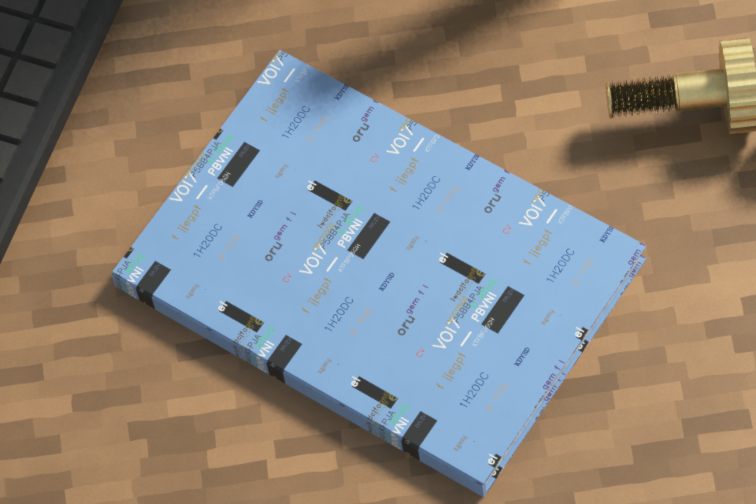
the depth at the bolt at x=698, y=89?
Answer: ~1.34 m
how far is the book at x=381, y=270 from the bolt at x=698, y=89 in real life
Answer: ~0.15 m
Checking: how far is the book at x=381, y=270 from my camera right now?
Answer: ~1.33 m
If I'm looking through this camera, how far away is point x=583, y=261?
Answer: ~1.33 m
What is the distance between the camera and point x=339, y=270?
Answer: ~1.33 m
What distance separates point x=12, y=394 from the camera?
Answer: ~1.33 m
